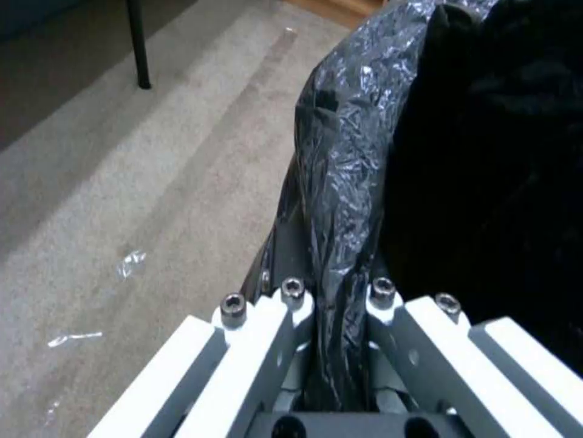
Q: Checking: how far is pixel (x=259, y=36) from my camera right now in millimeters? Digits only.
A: 971
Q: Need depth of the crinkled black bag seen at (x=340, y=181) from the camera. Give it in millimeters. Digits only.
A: 109
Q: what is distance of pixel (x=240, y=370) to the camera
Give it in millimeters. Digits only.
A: 70
